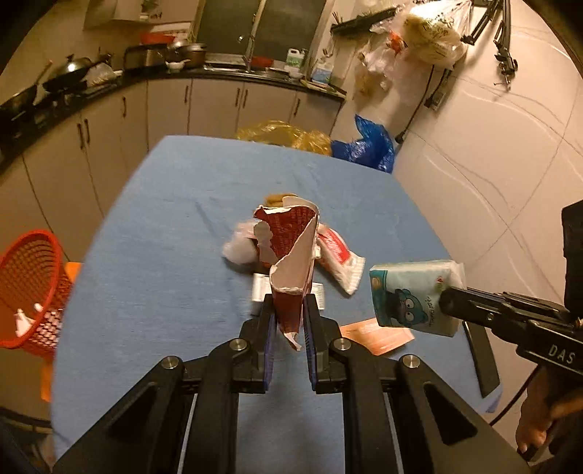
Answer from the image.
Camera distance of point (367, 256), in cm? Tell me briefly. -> The camera is 35.6 centimetres from point (367, 256).
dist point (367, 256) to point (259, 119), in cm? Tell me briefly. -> Looks like 144.3 centimetres.
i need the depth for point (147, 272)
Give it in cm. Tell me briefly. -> It's roughly 23.0 centimetres from the lens.
